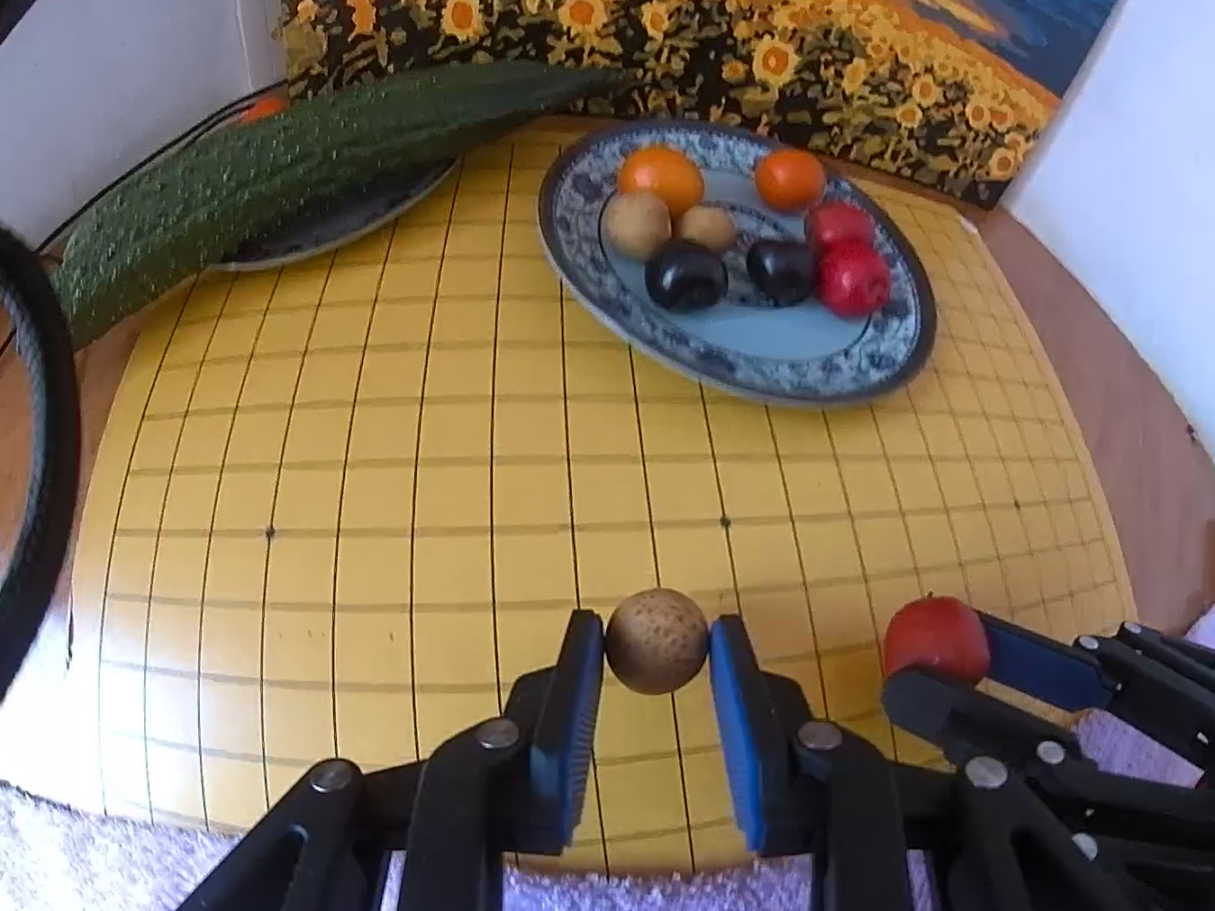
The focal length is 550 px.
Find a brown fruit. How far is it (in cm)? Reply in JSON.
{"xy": [657, 640], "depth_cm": 11.3}
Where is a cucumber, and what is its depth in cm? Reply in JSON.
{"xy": [251, 188], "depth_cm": 13.5}
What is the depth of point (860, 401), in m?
0.180
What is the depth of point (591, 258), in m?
0.194
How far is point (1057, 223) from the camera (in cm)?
32.1
